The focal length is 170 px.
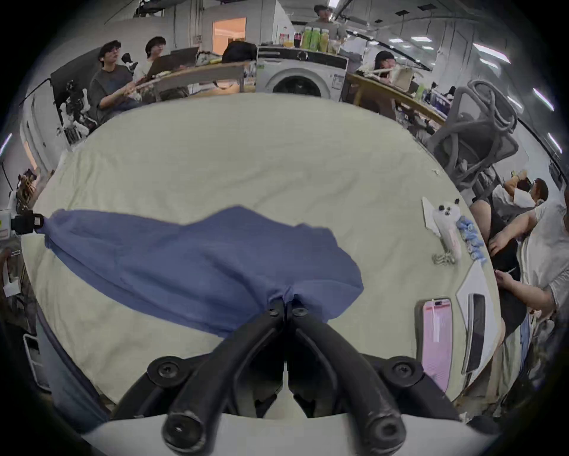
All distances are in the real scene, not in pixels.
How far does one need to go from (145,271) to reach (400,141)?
0.778 meters

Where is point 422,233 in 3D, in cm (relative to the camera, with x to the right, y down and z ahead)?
(24.3, 1.0, 23.3)

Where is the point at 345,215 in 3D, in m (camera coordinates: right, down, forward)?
(0.089, -0.019, 0.235)

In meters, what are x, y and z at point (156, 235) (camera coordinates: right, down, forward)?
(-0.157, 0.009, 0.169)

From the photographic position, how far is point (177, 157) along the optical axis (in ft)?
0.938

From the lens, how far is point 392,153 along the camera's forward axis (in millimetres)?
391

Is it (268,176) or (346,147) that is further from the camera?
(346,147)

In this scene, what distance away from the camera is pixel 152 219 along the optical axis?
19.9cm

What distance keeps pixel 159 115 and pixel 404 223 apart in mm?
900

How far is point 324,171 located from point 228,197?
0.172 m

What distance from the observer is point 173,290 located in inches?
5.60

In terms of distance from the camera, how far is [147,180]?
0.809 feet

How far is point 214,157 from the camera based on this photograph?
0.947ft

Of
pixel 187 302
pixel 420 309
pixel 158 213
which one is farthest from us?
pixel 158 213

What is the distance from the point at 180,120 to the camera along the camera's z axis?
0.410 m

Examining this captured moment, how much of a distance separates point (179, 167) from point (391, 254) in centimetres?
38.6

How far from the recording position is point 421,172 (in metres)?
0.365

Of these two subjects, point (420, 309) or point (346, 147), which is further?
point (346, 147)

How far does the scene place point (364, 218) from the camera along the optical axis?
236 millimetres

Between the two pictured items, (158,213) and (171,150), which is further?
(171,150)

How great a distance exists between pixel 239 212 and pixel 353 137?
0.396 m

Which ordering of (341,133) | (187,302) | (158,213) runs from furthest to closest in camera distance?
(341,133) → (158,213) → (187,302)

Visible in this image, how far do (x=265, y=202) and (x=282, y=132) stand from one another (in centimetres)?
23.4
